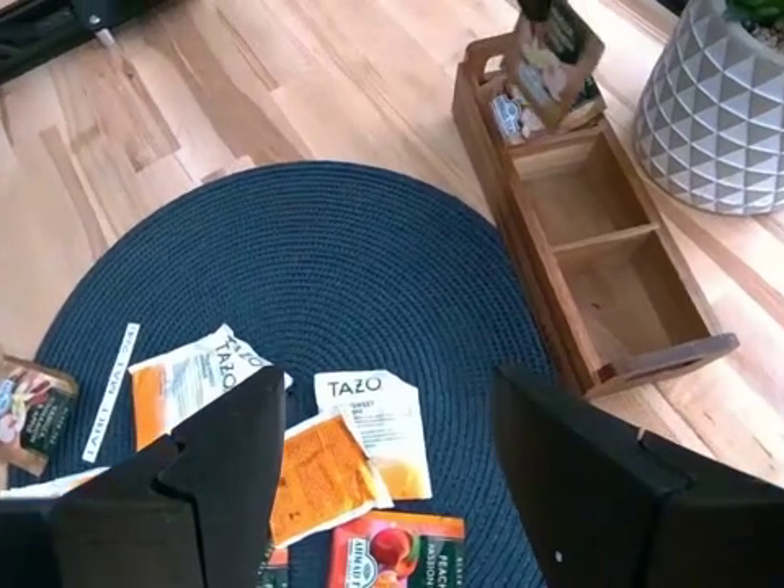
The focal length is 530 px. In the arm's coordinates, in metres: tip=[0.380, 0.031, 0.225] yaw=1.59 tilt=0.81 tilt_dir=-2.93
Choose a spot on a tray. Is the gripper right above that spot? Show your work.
Tray: at (621, 309)
Going straight down, the gripper lands at: (440, 485)
Offset right in the image ≈ 0.121 m
Offset up in the image ≈ 0.104 m
Image right, in the arm's axes = (cos(yaw), sin(yaw)) = (cos(1.59), sin(1.59)) = (-0.019, 1.000)
Image up, in the arm's axes = (-sin(yaw), cos(yaw)) = (-1.000, -0.019)
Move = offset right × image right + offset up × image up = 0.121 × (-0.019, 1.000) + 0.104 × (-1.000, -0.019) = (-0.106, 0.119) m
New position = tip + move = (0.380, 0.031) + (-0.106, 0.119) = (0.274, 0.150) m
Length of the move = √((-0.106)² + 0.119²) = 0.159 m
Lined up (within 0.02 m)? 0.159 ≥ 0.02, so no
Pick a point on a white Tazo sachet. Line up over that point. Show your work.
White Tazo sachet: at (185, 376)
Going straight down, the gripper lands at: (440, 485)
Offset right in the image ≈ -0.160 m
Offset up in the image ≈ 0.068 m
Image right, in the arm's axes = (cos(yaw), sin(yaw)) = (cos(1.59), sin(1.59)) = (-0.019, 1.000)
Image up, in the arm's axes = (-sin(yaw), cos(yaw)) = (-1.000, -0.019)
Move = offset right × image right + offset up × image up = -0.160 × (-0.019, 1.000) + 0.068 × (-1.000, -0.019) = (-0.065, -0.161) m
New position = tip + move = (0.380, 0.031) + (-0.065, -0.161) = (0.315, -0.130) m
Length of the move = √((-0.065)² + (-0.161)²) = 0.174 m
Lined up already (within 0.02 m)? 0.174 ≥ 0.02, so no
